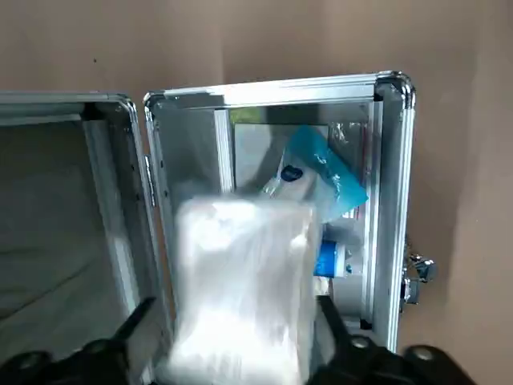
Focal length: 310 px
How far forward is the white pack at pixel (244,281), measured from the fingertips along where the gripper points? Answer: about 1.4 cm
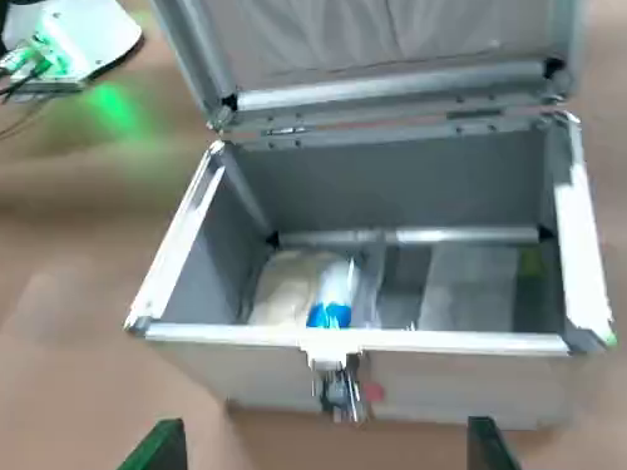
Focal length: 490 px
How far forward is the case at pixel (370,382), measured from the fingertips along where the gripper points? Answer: about 11.1 cm
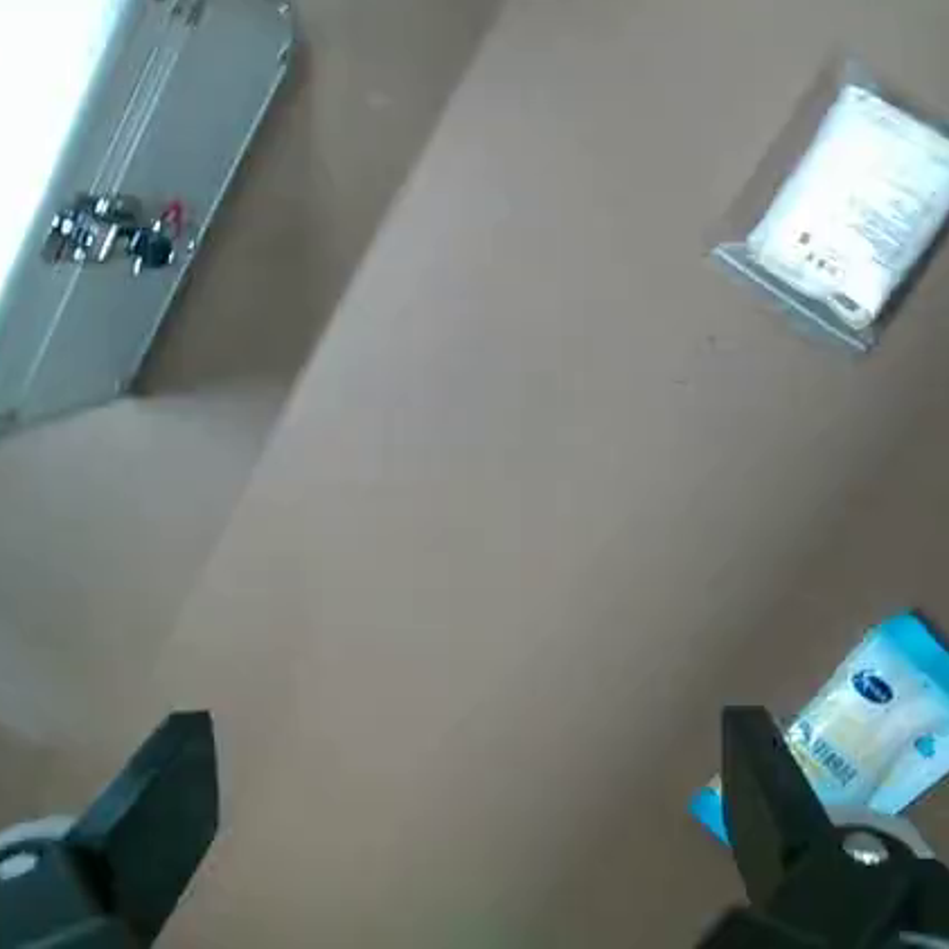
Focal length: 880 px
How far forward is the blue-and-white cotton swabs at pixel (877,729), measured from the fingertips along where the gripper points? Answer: about 32.3 cm
